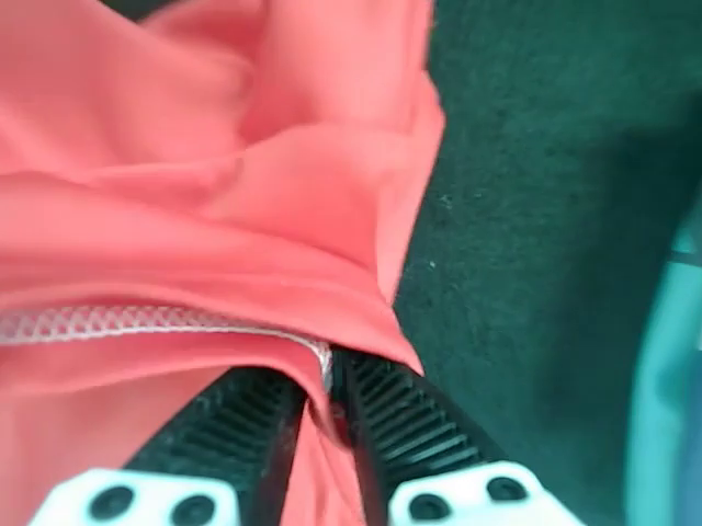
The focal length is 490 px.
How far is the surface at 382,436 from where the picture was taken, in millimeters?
90 millimeters
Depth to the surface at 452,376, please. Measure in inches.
5.9 inches
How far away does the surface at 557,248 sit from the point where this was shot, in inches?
5.6 inches
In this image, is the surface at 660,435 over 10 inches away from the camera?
no
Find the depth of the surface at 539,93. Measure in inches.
5.4 inches
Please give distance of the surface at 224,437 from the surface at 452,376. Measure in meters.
0.080 meters
